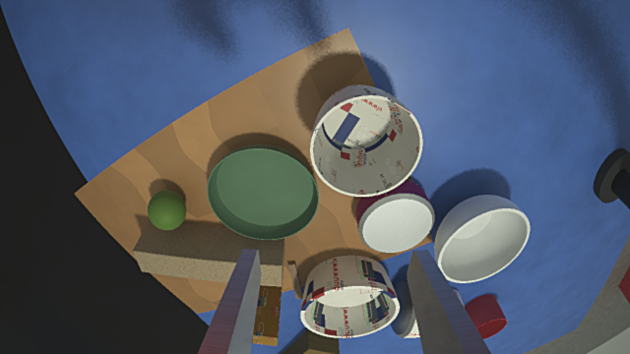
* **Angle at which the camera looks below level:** 57 degrees
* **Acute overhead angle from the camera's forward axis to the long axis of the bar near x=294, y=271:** 5 degrees
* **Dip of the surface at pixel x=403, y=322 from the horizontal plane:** 90 degrees
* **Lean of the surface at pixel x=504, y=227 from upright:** 33 degrees
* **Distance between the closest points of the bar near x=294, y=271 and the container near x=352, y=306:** 0.3 inches
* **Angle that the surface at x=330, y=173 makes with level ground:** 85 degrees
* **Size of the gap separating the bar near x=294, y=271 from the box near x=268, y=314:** 0.7 inches
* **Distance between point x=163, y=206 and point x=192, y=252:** 2.4 inches
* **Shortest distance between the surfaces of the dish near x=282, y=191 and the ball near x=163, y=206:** 1.3 inches
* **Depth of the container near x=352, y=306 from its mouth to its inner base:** 1.9 inches
